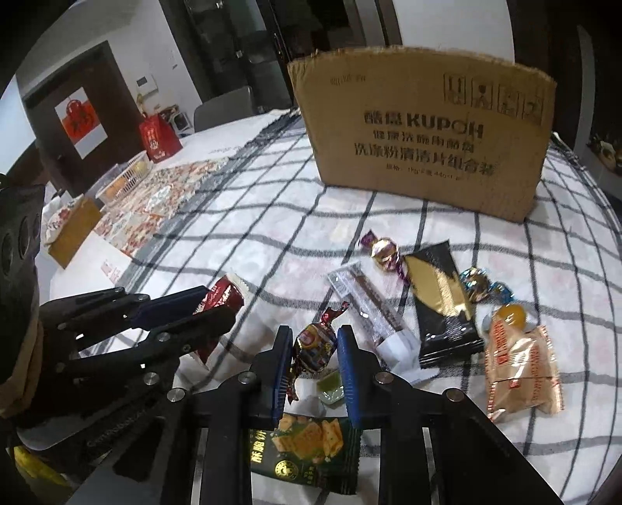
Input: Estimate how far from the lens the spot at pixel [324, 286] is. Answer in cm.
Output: The depth is 19.1 cm.
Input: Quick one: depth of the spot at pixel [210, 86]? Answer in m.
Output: Around 1.410 m.
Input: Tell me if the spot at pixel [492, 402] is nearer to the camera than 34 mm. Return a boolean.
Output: False
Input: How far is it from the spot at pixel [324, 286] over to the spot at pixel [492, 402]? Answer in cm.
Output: It's about 14.6 cm.
